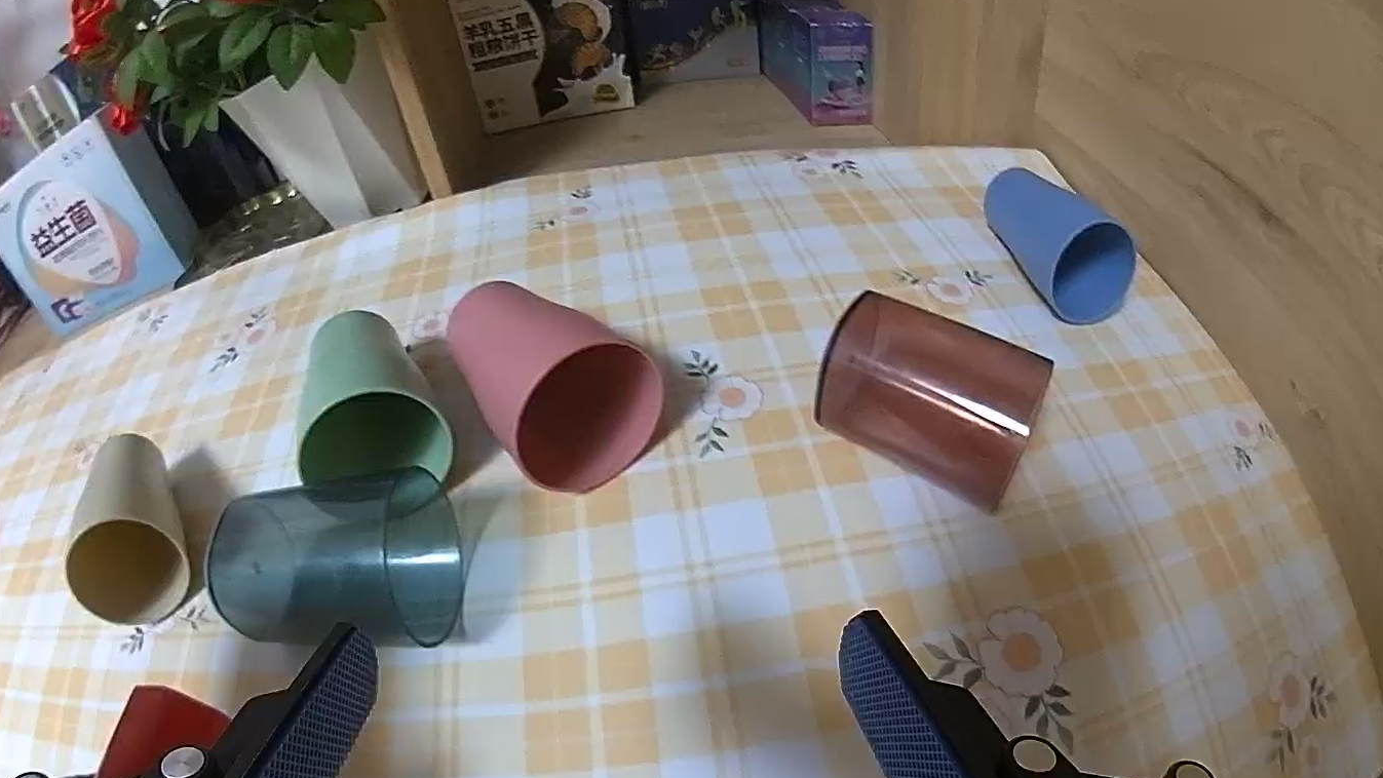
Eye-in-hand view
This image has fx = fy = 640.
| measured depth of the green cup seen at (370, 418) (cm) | 32 |
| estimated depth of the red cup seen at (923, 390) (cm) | 23 |
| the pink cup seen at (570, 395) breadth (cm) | 6 |
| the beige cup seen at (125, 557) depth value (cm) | 29 |
